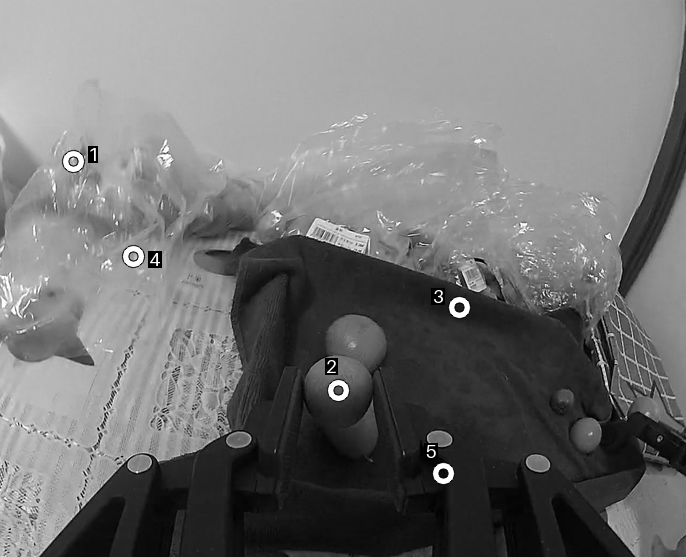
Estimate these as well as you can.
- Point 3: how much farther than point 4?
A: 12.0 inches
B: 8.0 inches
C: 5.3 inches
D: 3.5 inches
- D
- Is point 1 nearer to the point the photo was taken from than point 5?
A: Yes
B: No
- B
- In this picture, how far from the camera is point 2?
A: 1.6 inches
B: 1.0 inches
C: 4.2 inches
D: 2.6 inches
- C
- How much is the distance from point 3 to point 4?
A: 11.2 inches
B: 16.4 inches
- A
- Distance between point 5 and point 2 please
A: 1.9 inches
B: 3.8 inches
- A
